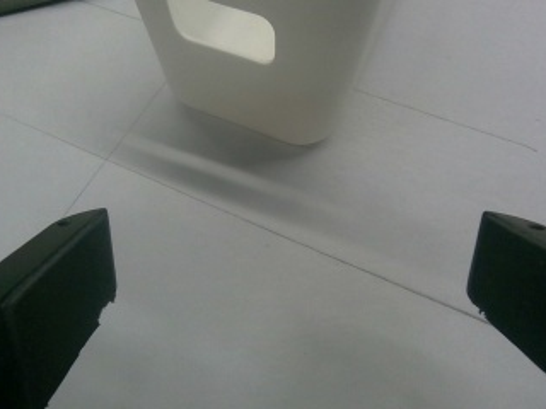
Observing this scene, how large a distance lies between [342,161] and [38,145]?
0.507 ft

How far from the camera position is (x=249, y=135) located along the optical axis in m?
0.188

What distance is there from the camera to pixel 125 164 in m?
0.180

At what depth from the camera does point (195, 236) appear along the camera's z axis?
6.50 inches

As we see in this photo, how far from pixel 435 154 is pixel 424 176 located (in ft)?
0.049

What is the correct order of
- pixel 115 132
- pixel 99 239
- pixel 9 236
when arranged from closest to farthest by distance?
pixel 99 239
pixel 9 236
pixel 115 132

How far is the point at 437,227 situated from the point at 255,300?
88mm

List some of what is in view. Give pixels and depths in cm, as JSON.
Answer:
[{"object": "white bin", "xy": [261, 58], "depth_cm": 13.4}]

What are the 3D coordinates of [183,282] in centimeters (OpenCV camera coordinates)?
(-3.8, 3.3, 15.6)

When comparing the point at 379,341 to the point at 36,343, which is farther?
the point at 379,341

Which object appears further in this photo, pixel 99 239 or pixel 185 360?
pixel 185 360

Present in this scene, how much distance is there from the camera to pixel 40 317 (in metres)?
0.060

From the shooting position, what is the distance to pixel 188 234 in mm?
165

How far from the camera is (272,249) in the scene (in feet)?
0.535

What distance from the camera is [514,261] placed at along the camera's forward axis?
8.4 cm

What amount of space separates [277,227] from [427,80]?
12.0 centimetres

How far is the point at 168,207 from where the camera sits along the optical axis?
0.561 ft

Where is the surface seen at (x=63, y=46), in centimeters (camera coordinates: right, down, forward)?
(-12.5, -9.5, 21.5)
